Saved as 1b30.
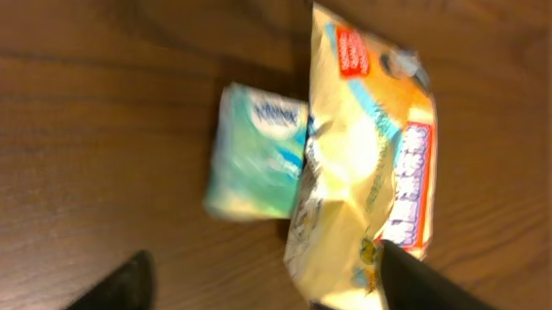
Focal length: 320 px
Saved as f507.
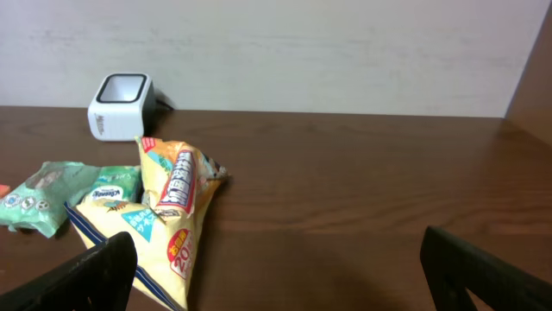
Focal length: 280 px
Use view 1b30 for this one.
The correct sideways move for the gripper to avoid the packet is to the left.
